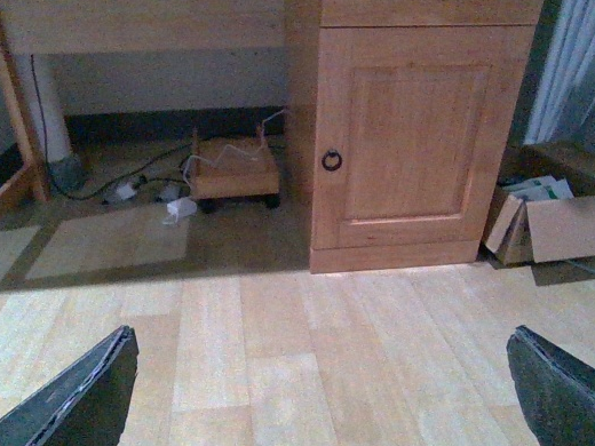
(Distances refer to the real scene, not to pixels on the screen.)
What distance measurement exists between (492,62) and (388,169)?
28.2 centimetres

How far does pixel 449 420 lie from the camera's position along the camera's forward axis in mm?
717

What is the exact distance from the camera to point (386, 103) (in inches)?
35.75

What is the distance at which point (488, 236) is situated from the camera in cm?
112.5

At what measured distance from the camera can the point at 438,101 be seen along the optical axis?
923 mm

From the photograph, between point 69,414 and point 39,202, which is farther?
point 39,202

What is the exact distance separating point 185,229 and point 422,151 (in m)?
0.650

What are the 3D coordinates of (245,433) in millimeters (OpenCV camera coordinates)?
(-80, 327, 687)

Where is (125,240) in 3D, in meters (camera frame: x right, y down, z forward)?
(-0.456, 0.047, 1.189)

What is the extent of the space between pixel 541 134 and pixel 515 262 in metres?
0.499

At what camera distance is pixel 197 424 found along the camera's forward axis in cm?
69.7

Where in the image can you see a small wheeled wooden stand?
(238, 170)

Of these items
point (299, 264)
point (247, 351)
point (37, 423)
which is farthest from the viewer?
point (299, 264)

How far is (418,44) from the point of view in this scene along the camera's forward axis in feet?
2.830

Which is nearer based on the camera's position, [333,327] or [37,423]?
[37,423]

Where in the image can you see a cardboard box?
(556, 225)

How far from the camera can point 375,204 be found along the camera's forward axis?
3.322ft

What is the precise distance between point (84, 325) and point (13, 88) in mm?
750

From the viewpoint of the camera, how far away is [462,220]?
1.067m
